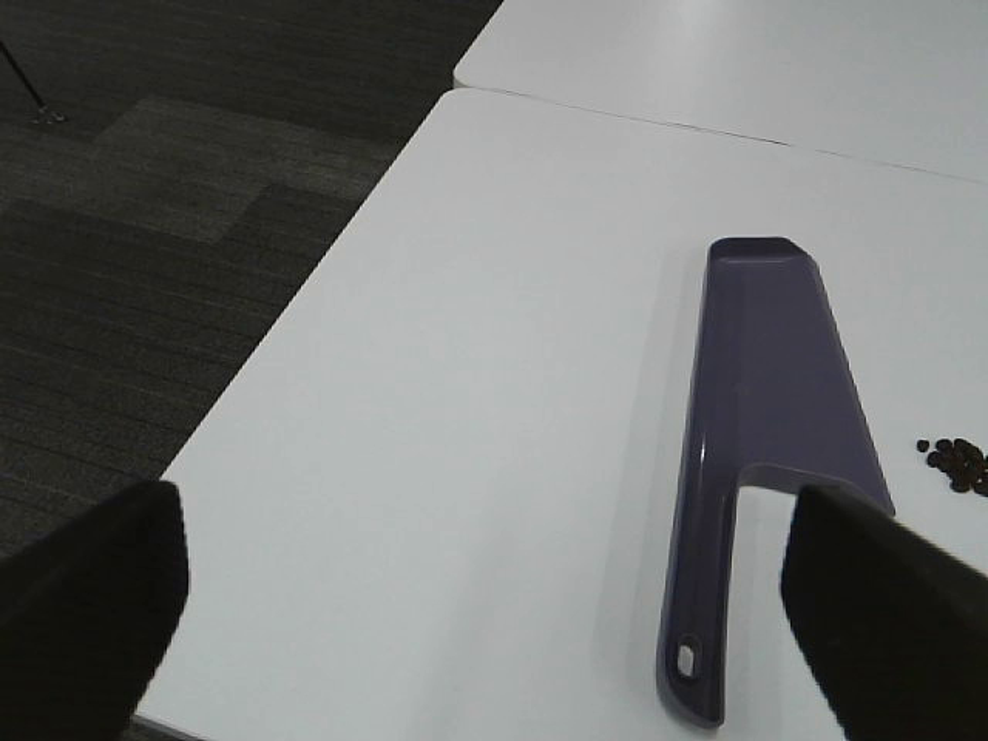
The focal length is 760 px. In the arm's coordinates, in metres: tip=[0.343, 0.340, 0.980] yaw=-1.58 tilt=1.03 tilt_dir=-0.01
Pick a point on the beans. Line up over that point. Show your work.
Beans: at (957, 460)
Going straight down, the gripper lands: below the image
Error right in the image ≈ 0.273 m
Error up in the image ≈ 0.166 m
Image right, in the arm's axes = (cos(yaw), sin(yaw)) = (cos(-1.58), sin(-1.58)) = (-0.009, -1.000)
Image up, in the arm's axes = (-sin(yaw), cos(yaw)) = (1.000, -0.009)
Move = error right × image right + error up × image up = 0.273 × (-0.009, -1.000) + 0.166 × (1.000, -0.009) = (0.164, -0.274) m
New position = tip + move = (0.343, 0.340) + (0.164, -0.274) = (0.507, 0.066) m
Length of the move = √(0.164² + (-0.274)²) = 0.319 m
Lined up before the move (within 0.02 m)? 0.319 ≥ 0.02, so no
